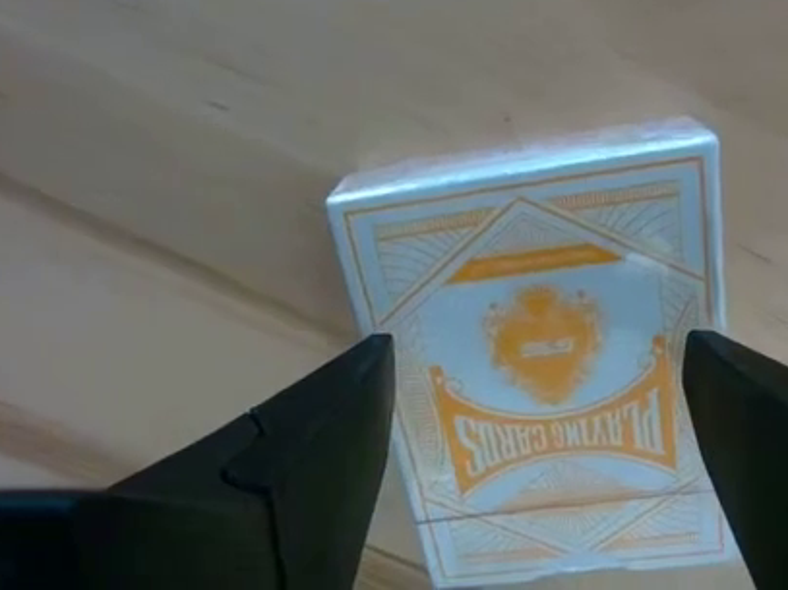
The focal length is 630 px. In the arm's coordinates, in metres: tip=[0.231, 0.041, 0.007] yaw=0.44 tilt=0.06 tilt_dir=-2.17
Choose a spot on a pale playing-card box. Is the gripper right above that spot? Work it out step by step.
Pale playing-card box: at (531, 360)
Going straight down, the gripper lands at: (544, 342)
Gap right in the image ≈ -0.003 m
Gap up in the image ≈ -0.003 m
Image right, in the arm's axes = (cos(yaw), sin(yaw)) = (cos(0.44), sin(0.44)) = (0.905, 0.426)
Image up, in the arm's axes = (-sin(yaw), cos(yaw)) = (-0.426, 0.905)
Move = gap right × image right + gap up × image up = -0.003 × (0.905, 0.426) + (-0.003) × (-0.426, 0.905) = (-0.001, -0.004) m
Goal = tip + move = (0.231, 0.041) + (-0.001, -0.004) = (0.230, 0.037) m
Length of the move = √((-0.001)² + (-0.004)²) = 0.004 m
Lined up (within 0.02 m)? 0.004 < 0.02, so yes
